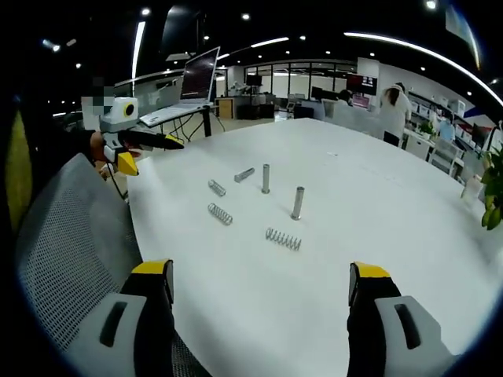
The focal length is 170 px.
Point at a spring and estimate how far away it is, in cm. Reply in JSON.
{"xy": [281, 239], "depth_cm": 23.4}
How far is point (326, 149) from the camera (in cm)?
56.1
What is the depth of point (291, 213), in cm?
28.3
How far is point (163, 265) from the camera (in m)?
0.082
